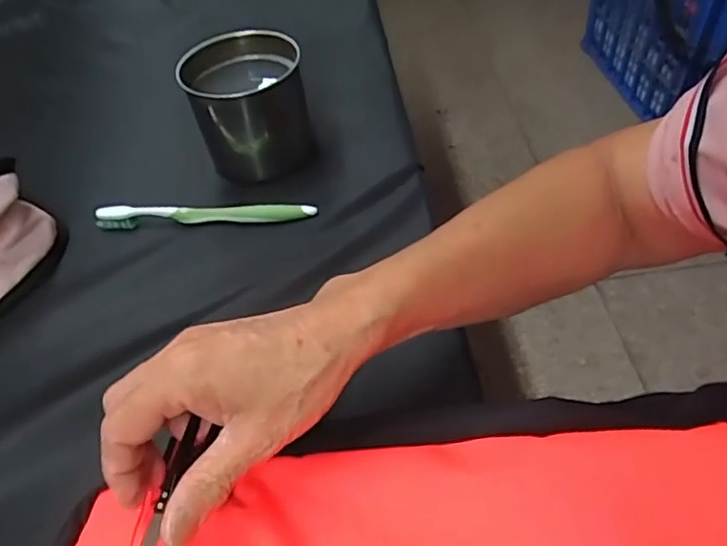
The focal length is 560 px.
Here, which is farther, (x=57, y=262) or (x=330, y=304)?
(x=57, y=262)

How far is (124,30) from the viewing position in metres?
0.718

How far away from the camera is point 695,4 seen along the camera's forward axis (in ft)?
4.813

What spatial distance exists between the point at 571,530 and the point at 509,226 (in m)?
0.163

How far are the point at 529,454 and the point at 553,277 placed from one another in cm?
11.7

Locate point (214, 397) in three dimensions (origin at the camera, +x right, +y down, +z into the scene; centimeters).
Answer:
(-6.7, 5.6, 25.3)

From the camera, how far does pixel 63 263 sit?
1.550 feet

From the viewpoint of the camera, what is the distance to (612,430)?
0.307 m

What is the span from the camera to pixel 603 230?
35.3 cm

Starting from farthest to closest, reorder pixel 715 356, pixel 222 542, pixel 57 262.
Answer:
1. pixel 715 356
2. pixel 57 262
3. pixel 222 542

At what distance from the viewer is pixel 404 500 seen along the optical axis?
0.281 metres

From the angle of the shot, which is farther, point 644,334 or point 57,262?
point 644,334

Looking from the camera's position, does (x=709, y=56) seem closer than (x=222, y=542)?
No

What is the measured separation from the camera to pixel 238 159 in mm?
509

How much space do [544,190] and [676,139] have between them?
75mm

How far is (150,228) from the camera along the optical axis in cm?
48.7

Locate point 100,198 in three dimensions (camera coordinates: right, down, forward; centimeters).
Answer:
(-35.1, -10.0, 75.4)

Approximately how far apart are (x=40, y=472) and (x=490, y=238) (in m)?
0.312

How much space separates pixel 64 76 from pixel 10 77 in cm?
6.0

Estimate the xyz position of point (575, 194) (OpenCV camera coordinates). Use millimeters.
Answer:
(131, -48, 348)

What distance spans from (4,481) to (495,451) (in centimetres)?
29.8

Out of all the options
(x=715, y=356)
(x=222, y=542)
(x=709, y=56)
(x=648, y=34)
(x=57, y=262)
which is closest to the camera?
(x=222, y=542)

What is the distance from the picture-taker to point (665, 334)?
1234 mm
